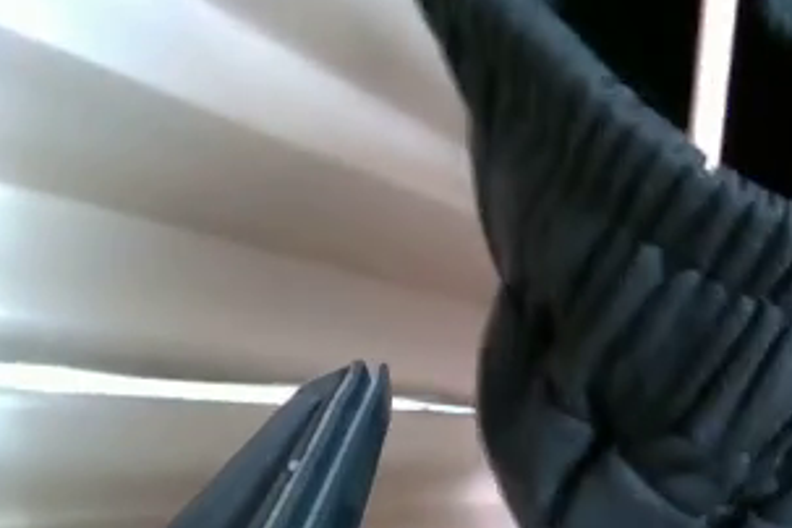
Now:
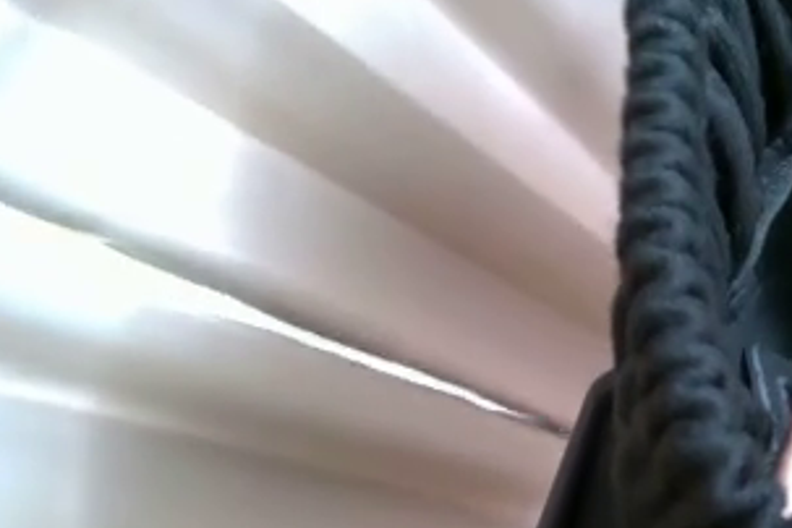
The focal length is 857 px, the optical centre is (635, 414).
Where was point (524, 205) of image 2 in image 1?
[358, 191]
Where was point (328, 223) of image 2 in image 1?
[146, 264]
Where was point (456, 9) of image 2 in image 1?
out of view
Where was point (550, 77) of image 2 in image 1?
[352, 50]
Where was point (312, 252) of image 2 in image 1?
[137, 299]
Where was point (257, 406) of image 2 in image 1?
[122, 474]
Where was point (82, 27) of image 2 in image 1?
out of view
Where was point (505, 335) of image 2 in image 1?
[372, 330]
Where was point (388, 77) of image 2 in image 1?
[171, 91]
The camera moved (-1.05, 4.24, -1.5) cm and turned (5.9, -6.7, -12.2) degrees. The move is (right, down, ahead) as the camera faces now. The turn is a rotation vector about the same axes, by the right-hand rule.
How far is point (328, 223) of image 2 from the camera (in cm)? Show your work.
In image 1: (146, 264)
Lens distortion: small
Without the rotation = (146, 264) rotated by (-5.9, 6.7, 12.2) degrees = (307, 276)
Parallax in y = 276 - 223 = 53 px
Pixels from centre = 276 - 414 = -138 px
Depth = (focal length * move down - pixels from centre * move ahead) / parallax = (857 * 4.24 - (-138) * (-1.5)) / 53 = (3633.68 - 207) / 53 = 3426.68 / 53 = 64.7 cm
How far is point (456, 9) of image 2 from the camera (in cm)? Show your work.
In image 1: out of view, so can't triangulate
Depth: about 63.9 cm
